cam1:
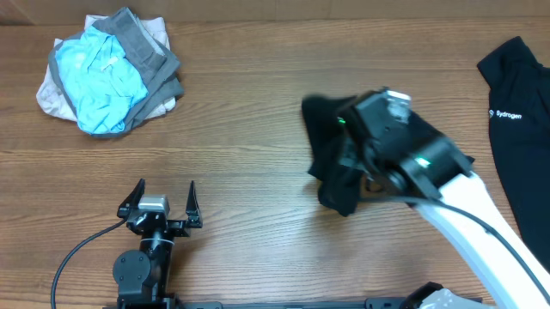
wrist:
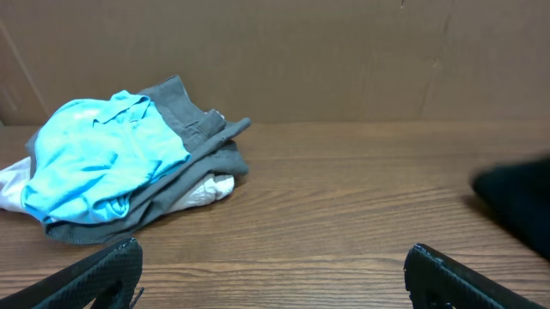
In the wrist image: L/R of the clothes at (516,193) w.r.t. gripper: right
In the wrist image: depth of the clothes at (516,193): 13.3 inches
